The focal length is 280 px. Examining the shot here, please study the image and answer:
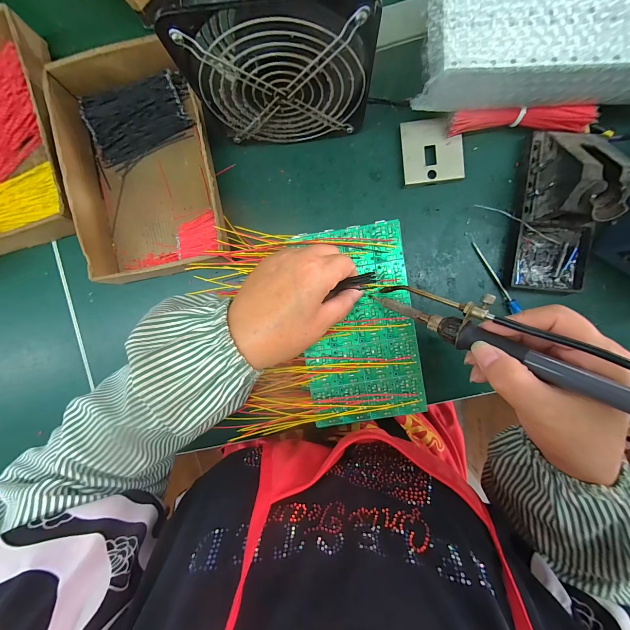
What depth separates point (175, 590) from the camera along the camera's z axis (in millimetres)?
161

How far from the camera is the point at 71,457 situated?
204 mm

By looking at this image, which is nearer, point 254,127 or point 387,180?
point 254,127

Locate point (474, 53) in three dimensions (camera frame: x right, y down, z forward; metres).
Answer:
(0.135, -0.220, 0.240)

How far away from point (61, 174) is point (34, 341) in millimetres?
217

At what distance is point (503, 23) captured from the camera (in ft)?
0.796

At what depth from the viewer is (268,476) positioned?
0.220m

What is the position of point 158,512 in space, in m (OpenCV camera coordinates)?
(-0.126, 0.160, 0.230)

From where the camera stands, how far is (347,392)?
0.263 m

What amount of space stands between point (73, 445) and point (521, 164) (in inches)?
18.95

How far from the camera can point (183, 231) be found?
330 mm

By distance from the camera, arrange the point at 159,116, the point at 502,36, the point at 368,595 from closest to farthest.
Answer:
the point at 368,595 → the point at 502,36 → the point at 159,116

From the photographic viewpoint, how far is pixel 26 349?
1.205 feet

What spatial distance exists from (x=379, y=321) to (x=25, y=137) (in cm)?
46.0

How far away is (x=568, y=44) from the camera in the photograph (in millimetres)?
236

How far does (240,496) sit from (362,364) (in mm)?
141

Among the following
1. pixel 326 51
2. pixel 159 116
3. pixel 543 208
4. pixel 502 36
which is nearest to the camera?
pixel 326 51

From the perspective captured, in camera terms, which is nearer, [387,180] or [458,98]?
[458,98]

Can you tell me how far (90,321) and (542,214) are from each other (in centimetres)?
52.6

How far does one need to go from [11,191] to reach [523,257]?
58.8 cm

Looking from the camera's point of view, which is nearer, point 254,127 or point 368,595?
point 368,595

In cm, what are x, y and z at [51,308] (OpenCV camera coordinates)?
(-33.1, -0.8, 35.7)

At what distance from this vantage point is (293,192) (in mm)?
326
